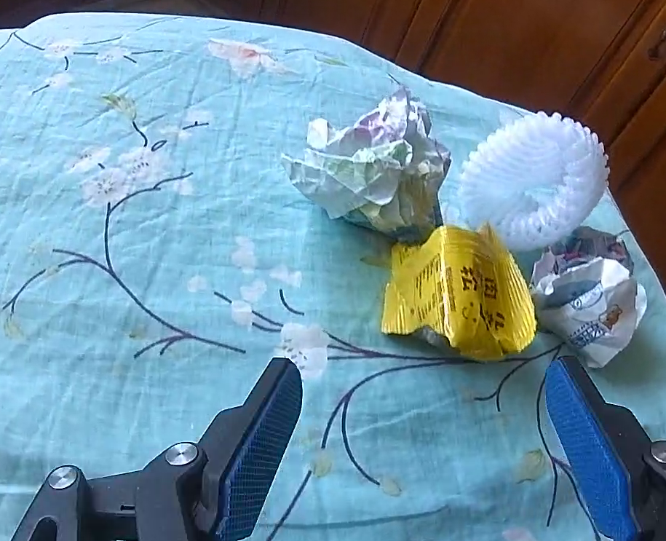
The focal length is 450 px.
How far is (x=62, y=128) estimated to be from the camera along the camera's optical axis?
8.49 inches

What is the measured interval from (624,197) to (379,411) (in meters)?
0.742

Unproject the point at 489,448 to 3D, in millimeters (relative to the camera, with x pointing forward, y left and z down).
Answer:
(175, -63, 76)

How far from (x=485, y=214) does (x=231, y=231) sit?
0.135 metres

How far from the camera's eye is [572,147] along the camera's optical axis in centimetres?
19.7

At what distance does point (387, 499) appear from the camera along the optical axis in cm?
15.4

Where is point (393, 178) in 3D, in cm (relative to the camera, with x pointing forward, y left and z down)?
(17.8, -2.4, -3.7)

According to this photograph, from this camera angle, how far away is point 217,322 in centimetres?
18.1

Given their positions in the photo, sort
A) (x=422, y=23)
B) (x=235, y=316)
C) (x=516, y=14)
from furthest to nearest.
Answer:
(x=422, y=23) > (x=516, y=14) > (x=235, y=316)

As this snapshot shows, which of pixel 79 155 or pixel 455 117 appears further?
pixel 455 117

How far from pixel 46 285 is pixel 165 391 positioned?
2.79 inches

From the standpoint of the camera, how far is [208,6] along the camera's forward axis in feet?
3.969

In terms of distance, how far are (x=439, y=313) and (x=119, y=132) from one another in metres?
0.193

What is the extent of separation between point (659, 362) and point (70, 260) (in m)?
0.321

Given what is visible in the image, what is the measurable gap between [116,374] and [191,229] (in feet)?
0.247

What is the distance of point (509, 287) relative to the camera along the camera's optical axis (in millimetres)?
179

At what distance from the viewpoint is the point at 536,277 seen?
8.64 inches

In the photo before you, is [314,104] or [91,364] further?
[314,104]

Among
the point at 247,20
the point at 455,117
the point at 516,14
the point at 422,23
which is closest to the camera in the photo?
the point at 455,117

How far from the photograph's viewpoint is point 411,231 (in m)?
0.208

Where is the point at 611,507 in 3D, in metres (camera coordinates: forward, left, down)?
(0.064, -0.049, 0.045)

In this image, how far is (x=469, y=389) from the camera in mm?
190

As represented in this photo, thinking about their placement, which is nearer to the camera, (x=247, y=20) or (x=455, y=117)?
(x=455, y=117)
